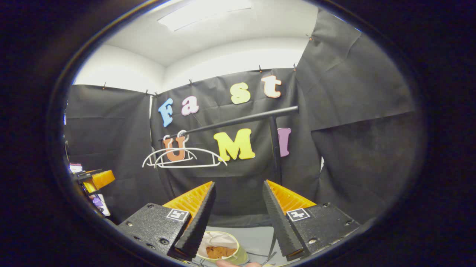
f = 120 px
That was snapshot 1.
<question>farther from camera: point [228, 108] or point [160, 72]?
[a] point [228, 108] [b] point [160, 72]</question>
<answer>b</answer>
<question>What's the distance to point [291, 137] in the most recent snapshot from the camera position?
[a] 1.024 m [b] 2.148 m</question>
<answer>a</answer>
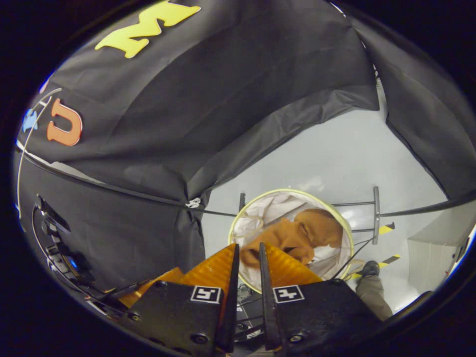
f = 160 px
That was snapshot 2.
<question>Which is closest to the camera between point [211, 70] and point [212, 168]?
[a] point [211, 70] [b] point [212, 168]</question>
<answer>a</answer>
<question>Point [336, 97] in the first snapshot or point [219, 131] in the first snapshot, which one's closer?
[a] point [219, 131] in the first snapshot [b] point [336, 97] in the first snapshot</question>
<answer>b</answer>
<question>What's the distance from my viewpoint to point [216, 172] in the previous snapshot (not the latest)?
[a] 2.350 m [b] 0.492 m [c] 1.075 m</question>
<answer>c</answer>
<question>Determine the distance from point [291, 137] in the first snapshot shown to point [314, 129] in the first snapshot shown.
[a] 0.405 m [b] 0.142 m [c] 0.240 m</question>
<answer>c</answer>
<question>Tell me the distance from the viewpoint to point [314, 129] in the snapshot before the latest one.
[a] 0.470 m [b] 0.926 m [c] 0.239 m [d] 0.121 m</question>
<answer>b</answer>
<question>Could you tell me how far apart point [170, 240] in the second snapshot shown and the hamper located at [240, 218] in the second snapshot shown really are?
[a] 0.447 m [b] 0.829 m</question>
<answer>b</answer>
